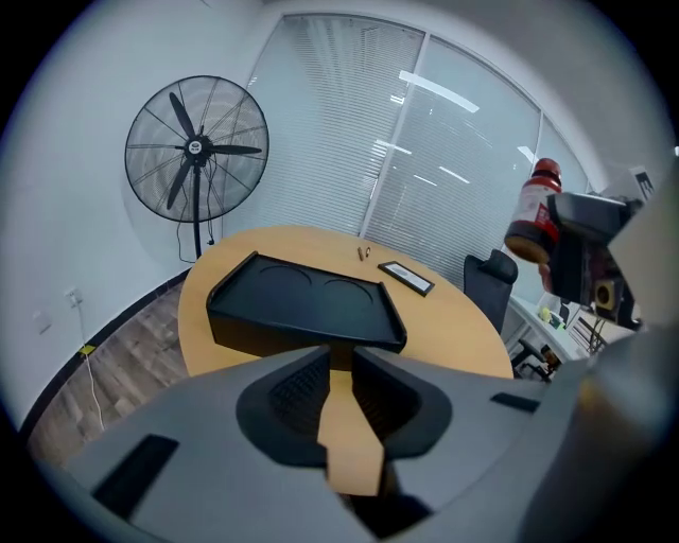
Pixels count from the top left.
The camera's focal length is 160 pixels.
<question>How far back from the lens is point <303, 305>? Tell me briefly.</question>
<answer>Around 20.1 cm.</answer>
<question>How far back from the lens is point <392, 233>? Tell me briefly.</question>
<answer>Around 101.5 cm.</answer>
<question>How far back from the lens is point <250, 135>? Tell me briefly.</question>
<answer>Around 64.0 cm.</answer>
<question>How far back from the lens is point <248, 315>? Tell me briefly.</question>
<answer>Around 15.7 cm.</answer>
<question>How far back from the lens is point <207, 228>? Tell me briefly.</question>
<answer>Around 90.8 cm.</answer>
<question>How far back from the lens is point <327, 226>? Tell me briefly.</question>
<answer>Around 104.2 cm.</answer>
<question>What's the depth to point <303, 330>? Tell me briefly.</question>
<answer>Close to 16.7 cm.</answer>
